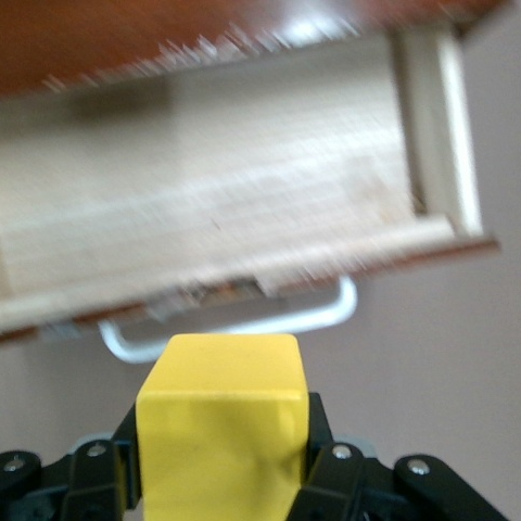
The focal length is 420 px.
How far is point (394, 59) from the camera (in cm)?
29.3
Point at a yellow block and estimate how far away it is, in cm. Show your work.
Location: (223, 402)
Opposite edges: (137, 427), (307, 427)
Span in pixels = 307 - 137 = 170 px
Actual span ≈ 4.9 cm
Depth = focal length * actual span / span in pixels = 420 * 4.9 / 170 = 12.1 cm
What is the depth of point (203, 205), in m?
0.298
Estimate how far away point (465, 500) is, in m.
0.094
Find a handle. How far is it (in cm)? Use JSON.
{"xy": [331, 314], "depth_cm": 27.9}
